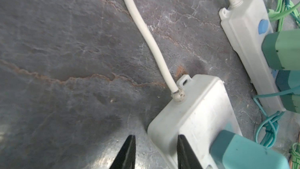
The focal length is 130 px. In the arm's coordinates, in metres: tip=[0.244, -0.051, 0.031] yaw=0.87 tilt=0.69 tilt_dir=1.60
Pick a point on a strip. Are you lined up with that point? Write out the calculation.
Strip: pixel (189, 121)
Going straight down, the gripper lands at: (138, 129)
Gap right in the picture ≈ 0.027 m
Gap up in the picture ≈ 0.011 m
Picture right, in the arm's axes = (cos(yaw), sin(yaw)) = (cos(0.87), sin(0.87)) = (0.645, 0.764)
Picture up, in the arm's axes = (-sin(yaw), cos(yaw)) = (-0.764, 0.645)
Move = gap right × picture right + gap up × picture up = 0.027 × (0.645, 0.764) + 0.011 × (-0.764, 0.645) = (0.009, 0.028) m
New position = tip + move = (0.244, -0.051) + (0.009, 0.028) = (0.253, -0.023) m
Distance to move = √(0.009² + 0.028²) = 0.029 m
Lined up (within 0.02 m)? 0.029 ≥ 0.02, so no
